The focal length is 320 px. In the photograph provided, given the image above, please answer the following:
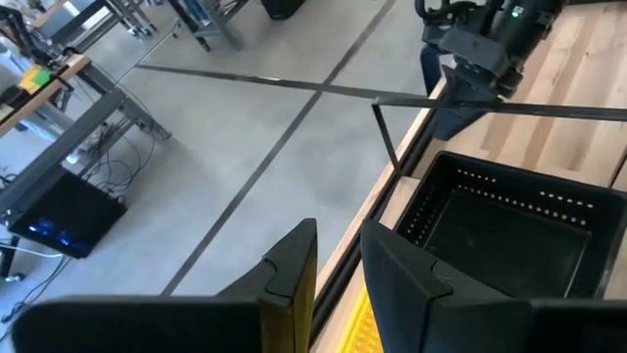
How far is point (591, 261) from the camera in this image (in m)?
0.26

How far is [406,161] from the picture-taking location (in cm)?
47.4

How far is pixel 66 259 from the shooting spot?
246.1 cm

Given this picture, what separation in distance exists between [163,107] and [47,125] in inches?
44.13

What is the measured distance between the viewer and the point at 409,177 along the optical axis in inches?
17.63

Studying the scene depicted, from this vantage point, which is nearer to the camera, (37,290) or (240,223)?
(240,223)

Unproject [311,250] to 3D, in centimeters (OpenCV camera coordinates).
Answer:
(-0.1, 1.8, 8.0)

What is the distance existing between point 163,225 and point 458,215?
2.22m

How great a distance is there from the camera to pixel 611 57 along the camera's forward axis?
1.437ft

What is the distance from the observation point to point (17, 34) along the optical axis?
1.97m

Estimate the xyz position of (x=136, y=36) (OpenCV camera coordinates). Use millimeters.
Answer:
(-2866, -2289, 5029)

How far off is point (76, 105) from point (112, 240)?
4.588 feet

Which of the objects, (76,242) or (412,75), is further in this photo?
(76,242)

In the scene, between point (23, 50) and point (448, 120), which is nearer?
point (448, 120)

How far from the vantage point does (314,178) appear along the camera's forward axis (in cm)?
181.3

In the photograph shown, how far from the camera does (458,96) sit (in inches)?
12.87

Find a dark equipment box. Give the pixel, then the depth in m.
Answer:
(59, 216), 2.221 m

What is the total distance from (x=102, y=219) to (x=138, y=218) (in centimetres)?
32.9
